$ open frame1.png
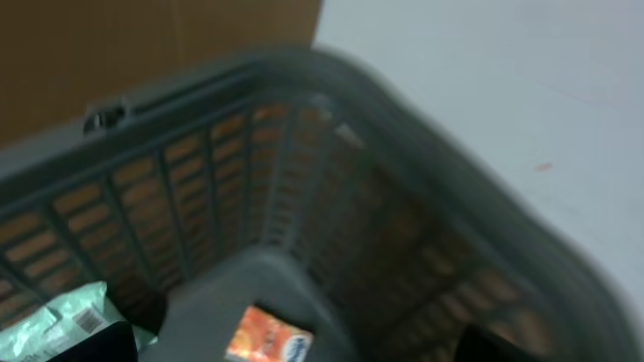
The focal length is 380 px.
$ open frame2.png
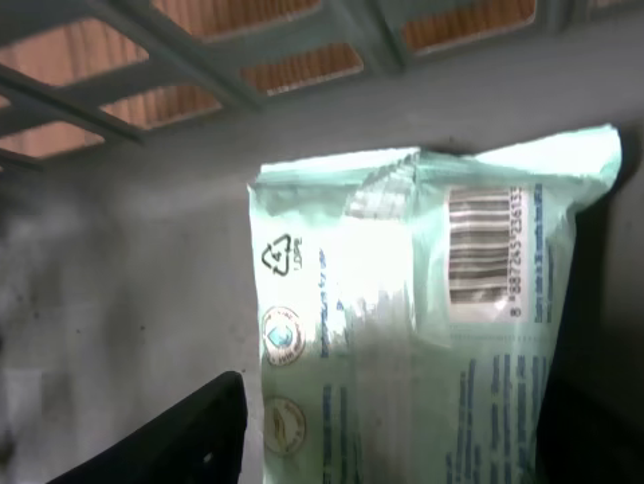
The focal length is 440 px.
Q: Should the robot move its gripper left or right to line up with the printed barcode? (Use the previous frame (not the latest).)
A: Left
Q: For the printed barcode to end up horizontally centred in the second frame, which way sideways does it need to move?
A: Left
